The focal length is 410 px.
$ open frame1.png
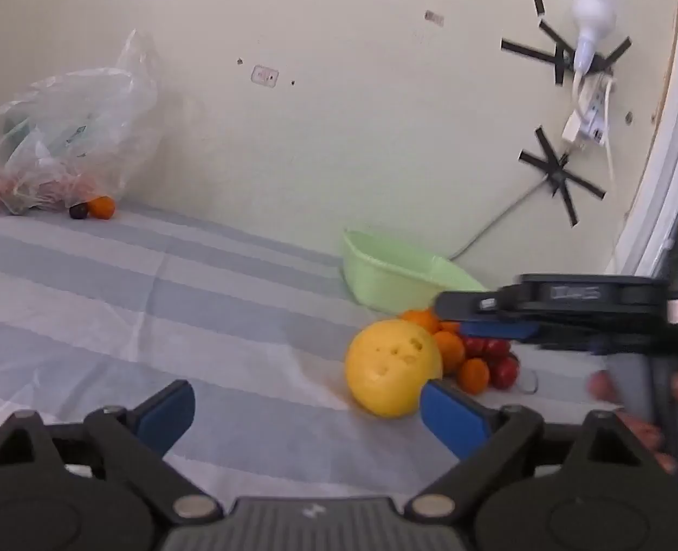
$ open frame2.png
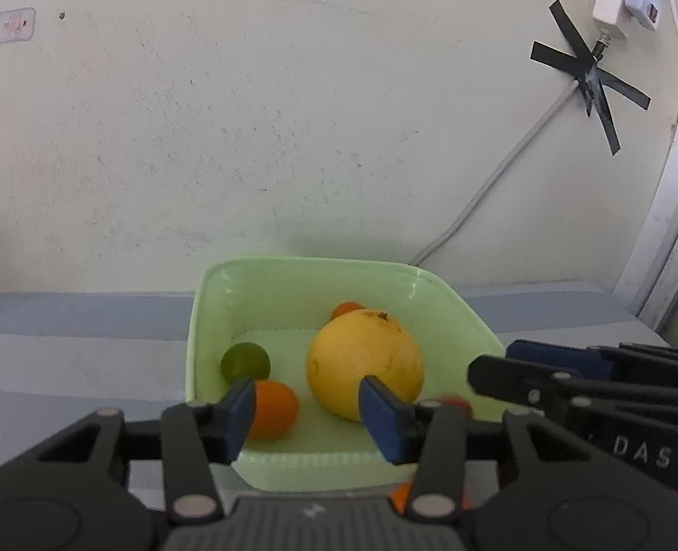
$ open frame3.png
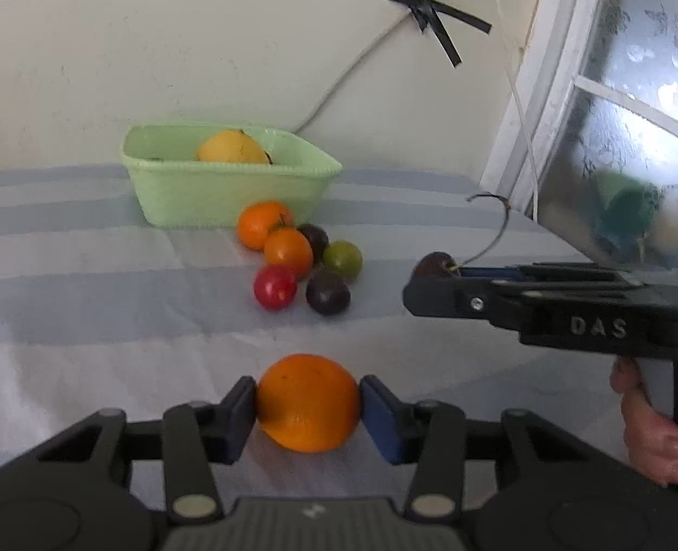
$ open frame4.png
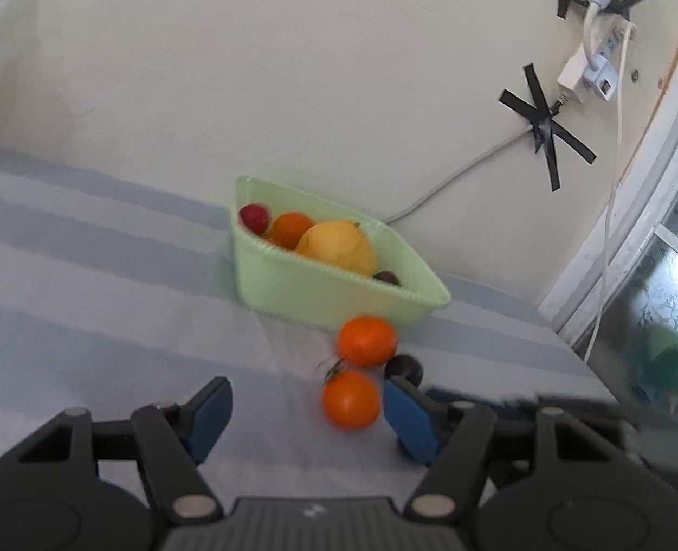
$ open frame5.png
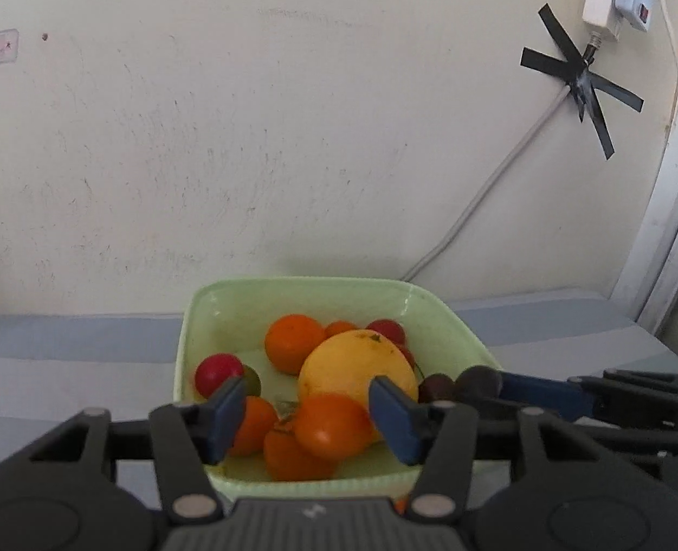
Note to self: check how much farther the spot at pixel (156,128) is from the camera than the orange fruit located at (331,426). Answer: 8.6 centimetres
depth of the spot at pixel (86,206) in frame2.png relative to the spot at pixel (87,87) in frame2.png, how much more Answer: 4.1 centimetres
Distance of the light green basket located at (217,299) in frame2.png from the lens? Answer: 23.9 centimetres
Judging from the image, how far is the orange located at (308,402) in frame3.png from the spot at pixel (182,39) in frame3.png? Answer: 39.5 centimetres
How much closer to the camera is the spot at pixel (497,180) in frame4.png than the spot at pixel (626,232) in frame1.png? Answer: 17.8 centimetres
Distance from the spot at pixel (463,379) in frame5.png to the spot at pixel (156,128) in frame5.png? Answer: 23.5 centimetres
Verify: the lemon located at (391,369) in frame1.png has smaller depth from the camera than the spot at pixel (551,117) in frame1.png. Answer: yes
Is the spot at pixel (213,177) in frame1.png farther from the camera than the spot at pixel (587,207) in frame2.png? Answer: yes
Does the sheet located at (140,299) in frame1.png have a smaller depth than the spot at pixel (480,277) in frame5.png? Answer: yes
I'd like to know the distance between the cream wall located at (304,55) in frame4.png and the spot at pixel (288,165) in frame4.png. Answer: 11.7 centimetres
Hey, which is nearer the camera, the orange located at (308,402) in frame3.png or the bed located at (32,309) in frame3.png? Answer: the orange
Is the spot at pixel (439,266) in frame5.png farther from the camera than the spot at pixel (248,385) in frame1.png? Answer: yes
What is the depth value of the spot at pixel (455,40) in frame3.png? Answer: 50.2 centimetres
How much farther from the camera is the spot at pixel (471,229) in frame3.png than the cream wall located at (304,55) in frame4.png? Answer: 6.9 centimetres
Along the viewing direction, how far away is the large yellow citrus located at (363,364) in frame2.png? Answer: 19.1 centimetres
